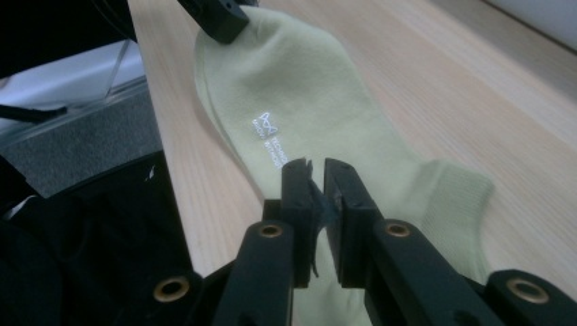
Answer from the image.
(1) Looking from the camera, how much further away is pixel 117,109 than the sock at pixel 286,87?
Solution: Looks like 102.0 cm.
(2) Work out how far pixel 558,189 is from the camera's viewpoint.
Solution: Its depth is about 13.7 cm.
(3) distance the sock at pixel 286,87 and pixel 558,189
Solution: Close to 14.5 cm.
(4) Quick check: how far is pixel 117,109 from pixel 349,175?
Solution: My estimate is 133.3 cm.
(5) Estimate depth: pixel 294,201.
Solution: Roughly 7.5 cm.
(6) Tell me the distance from the viewpoint to pixel 215,193.
Solution: It's roughly 16.1 cm from the lens.
(7) Depth ordering question: pixel 349,175 in front of pixel 37,220 relative to the camera? Return a boolean.
Solution: True
